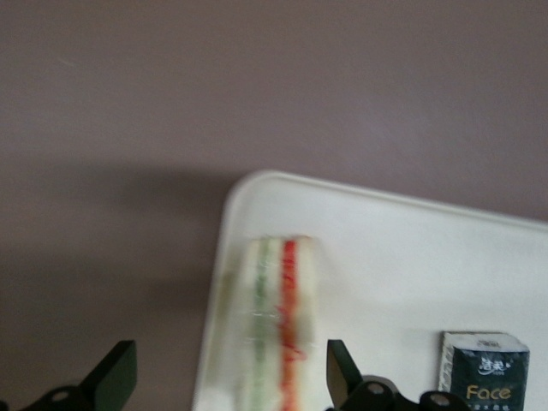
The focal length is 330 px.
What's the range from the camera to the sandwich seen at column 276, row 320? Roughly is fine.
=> 21cm
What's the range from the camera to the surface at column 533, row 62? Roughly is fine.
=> 24cm
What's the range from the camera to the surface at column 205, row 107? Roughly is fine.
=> 25cm
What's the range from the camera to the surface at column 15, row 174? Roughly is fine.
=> 26cm
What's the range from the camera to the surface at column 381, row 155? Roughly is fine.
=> 25cm
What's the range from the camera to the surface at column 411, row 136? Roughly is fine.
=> 25cm
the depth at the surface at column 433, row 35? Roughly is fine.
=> 24cm
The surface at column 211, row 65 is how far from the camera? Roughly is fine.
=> 25cm
